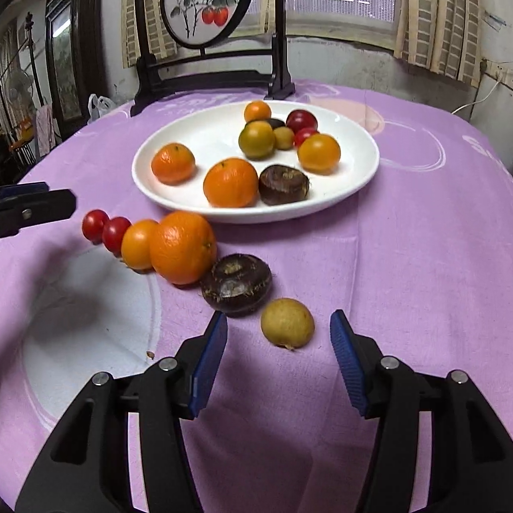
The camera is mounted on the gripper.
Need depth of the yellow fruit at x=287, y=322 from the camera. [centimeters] 12.1 centimeters.
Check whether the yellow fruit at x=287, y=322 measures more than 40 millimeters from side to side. No.
